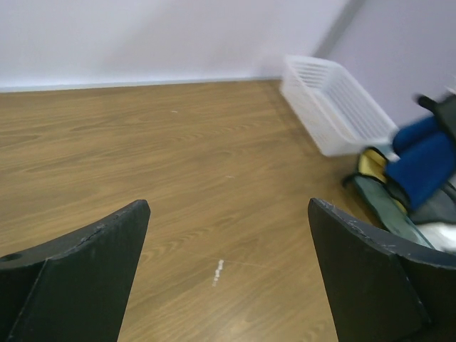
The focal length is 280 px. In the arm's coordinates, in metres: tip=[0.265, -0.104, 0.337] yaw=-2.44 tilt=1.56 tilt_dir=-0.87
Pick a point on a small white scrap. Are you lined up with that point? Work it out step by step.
Small white scrap: at (221, 263)
Spot straight below the gripper: (153, 318)
Offset right in the picture ≈ 0.102 m
Offset up in the picture ≈ 0.093 m
Picture right, in the arm's axes = (cos(yaw), sin(yaw)) = (cos(-2.44), sin(-2.44)) = (-0.764, -0.645)
Picture up, in the arm's axes = (-sin(yaw), cos(yaw)) = (0.645, -0.764)
Move = offset right × picture right + offset up × picture up = 0.102 × (-0.764, -0.645) + 0.093 × (0.645, -0.764) = (-0.018, -0.137) m
New position = tip + move = (0.265, -0.104) + (-0.018, -0.137) = (0.247, -0.241) m
Distance to move = √((-0.018)² + (-0.137)²) = 0.138 m
Lined up (within 0.02 m)? 0.138 ≥ 0.02, so no
